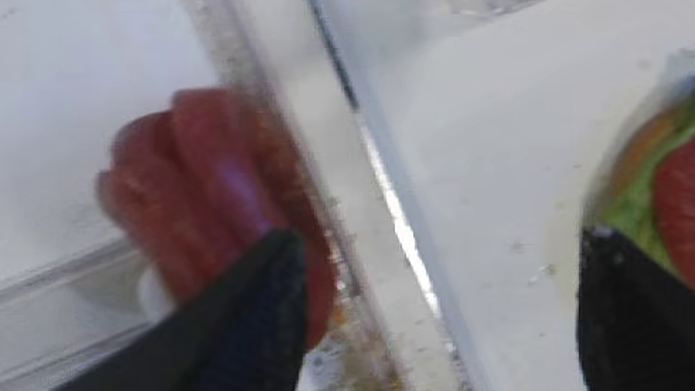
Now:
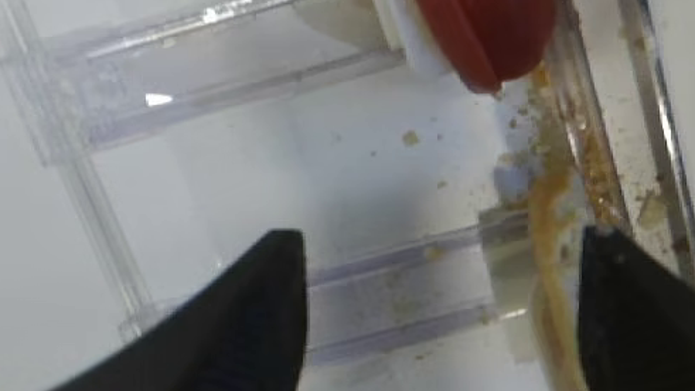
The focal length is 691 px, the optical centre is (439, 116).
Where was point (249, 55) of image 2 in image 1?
[29, 342]
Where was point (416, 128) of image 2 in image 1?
hidden
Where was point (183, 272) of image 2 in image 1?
out of view
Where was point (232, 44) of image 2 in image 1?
[9, 333]
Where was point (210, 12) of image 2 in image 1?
out of view
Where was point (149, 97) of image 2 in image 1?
out of view
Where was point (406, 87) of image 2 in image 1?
hidden
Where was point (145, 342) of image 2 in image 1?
on the gripper
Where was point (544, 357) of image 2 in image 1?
out of view
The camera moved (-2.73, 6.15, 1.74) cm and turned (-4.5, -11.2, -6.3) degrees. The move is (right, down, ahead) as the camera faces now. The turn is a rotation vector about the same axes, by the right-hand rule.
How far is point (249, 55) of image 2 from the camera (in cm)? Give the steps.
Same point in image 1: (29, 342)
Lens distortion: small
Corrected for the turn = (29, 342) rotated by (4.5, 11.2, 6.3) degrees = (184, 232)
Parallax in y = 232 - 55 = 177 px
Pixels from centre = 232 - 116 = 116 px
Depth = (focal length * move down - pixels from centre * move ahead) / parallax = (691 * 6.15 - 116 * 1.74) / 177 = (4249.65 - 201.84) / 177 = 4047.81 / 177 = 22.9 cm
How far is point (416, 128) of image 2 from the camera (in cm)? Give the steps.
Same point in image 1: hidden, so can't triangulate
Depth ~ 23.8 cm
